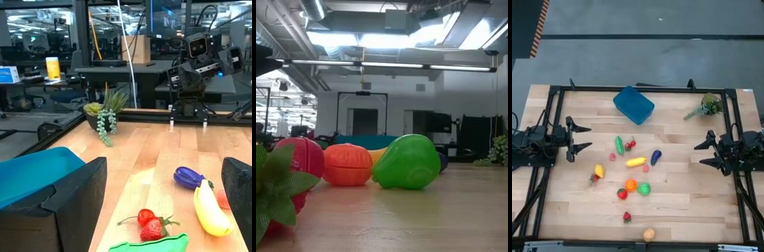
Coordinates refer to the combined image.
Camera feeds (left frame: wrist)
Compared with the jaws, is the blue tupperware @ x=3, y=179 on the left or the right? left
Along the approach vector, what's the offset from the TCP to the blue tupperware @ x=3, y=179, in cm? 23.1 cm
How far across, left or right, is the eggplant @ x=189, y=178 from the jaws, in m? right by 0.066 m
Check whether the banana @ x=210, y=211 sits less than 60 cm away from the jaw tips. yep
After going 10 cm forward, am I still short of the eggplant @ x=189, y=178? yep
